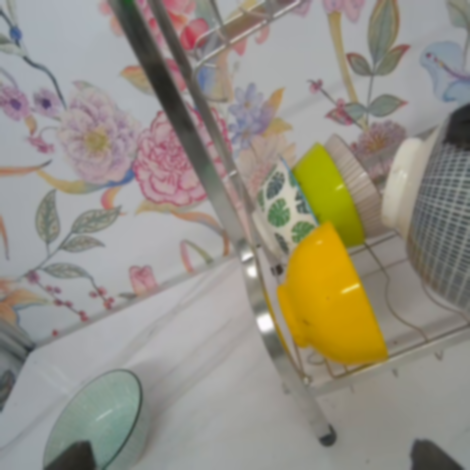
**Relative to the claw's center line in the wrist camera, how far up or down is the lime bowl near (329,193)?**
Estimate: 1.3 centimetres up.

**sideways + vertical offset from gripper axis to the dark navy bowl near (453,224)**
Move 9.0 centimetres to the right and 4.2 centimetres up to align with the dark navy bowl near (453,224).

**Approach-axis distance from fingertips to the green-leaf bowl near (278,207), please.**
Around 24.8 centimetres forward.

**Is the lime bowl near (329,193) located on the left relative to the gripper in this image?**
No.

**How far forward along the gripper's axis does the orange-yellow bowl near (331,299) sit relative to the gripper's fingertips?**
Something like 12.7 centimetres.

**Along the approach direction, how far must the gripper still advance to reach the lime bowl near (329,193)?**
24.4 centimetres or so.

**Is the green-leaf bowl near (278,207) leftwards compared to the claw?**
No.

